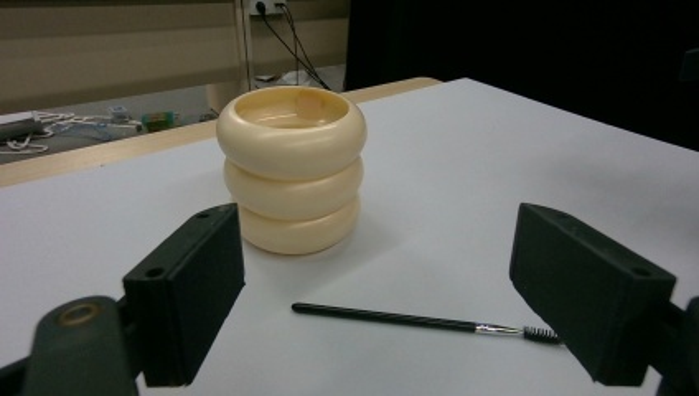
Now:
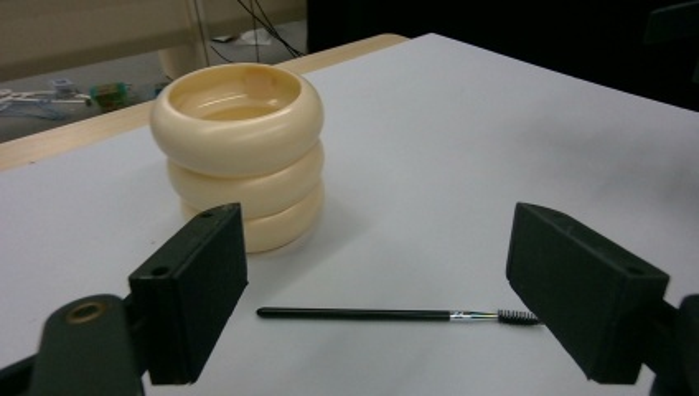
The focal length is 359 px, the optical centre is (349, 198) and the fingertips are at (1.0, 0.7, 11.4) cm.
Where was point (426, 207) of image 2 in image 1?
[455, 228]
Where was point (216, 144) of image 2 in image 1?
[272, 147]
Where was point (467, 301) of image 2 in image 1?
[494, 316]
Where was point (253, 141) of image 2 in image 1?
[303, 148]
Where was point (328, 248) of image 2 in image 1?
[361, 257]
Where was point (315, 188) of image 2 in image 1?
[352, 201]
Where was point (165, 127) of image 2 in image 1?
[229, 132]
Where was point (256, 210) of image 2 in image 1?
[296, 213]
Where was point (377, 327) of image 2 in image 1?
[404, 332]
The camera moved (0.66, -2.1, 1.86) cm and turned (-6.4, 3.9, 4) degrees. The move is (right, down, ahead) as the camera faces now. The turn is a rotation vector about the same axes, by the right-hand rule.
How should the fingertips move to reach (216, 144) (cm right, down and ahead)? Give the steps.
Same point in image 1: (272, 147)
Lens distortion: small
With the camera's turn undone = (272, 147) rotated by (6.4, -3.9, -4) degrees = (239, 111)
Shift in y = 111 - 144 = -33 px
Pixels from centre = 111 - 198 = -87 px
Depth = (focal length * move down - pixels from centre * move ahead) / shift = (359 * (-2.1) - (-87) * 1.86) / (-33) = (-753.9 - (-161.82)) / (-33) = -592.08 / (-33) = 17.9 cm
Right of the camera = (x - centre x) * depth / focal length = (216 - 349) * 17.9 / 359 = -6.6 cm
Down from the camera = (y - centre y) * depth / focal length = (144 - 198) * 17.9 / 359 = -2.7 cm
Offset = (right, down, depth) - fingertips = (-6.6, -2.7, 17.9) - (1.0, 0.7, 11.4) = (-7.6, -3.4, 6.5) cm
Between the fingers? no
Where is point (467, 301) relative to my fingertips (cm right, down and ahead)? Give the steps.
Same point in image 1: (494, 316)
Lens distortion: small
With the camera's turn undone = (494, 316) rotated by (6.4, -3.9, -4) degrees = (469, 262)
Shift in y = 262 - 301 = -39 px
Pixels from centre = 262 - 198 = 64 px
Depth = (focal length * move down - pixels from centre * move ahead) / shift = (359 * (-2.1) - 64 * 1.86) / (-39) = (-753.9 - 119.04) / (-39) = -872.94 / (-39) = 22.4 cm
Right of the camera = (x - centre x) * depth / focal length = (467 - 349) * 22.4 / 359 = 7.4 cm
Down from the camera = (y - centre y) * depth / focal length = (301 - 198) * 22.4 / 359 = 6.4 cm
Offset = (right, down, depth) - fingertips = (7.4, 6.4, 22.4) - (1.0, 0.7, 11.4) = (6.4, 5.7, 11.0) cm
Between the fingers? no
